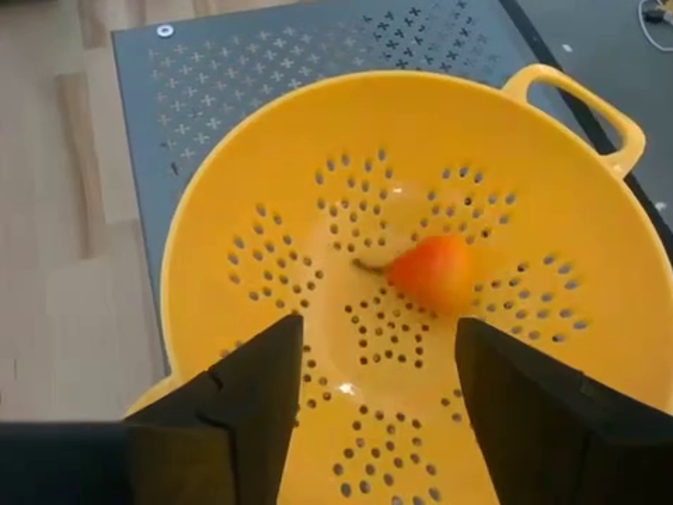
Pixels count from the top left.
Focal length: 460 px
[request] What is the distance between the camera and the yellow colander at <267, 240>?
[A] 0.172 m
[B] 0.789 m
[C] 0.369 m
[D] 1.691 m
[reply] A
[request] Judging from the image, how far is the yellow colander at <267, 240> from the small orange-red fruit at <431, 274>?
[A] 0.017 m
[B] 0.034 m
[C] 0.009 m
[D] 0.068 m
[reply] D
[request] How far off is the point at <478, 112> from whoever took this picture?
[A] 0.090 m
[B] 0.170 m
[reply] B
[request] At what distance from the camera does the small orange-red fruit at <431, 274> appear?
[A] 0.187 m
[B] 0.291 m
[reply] A
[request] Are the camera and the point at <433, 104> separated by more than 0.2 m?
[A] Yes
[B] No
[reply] B
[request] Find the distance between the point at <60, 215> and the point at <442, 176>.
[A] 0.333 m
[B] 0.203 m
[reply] A
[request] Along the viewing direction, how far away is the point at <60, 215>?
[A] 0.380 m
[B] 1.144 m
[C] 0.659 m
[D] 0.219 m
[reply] A
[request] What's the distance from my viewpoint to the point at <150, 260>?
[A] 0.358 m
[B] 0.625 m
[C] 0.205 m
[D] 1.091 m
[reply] C
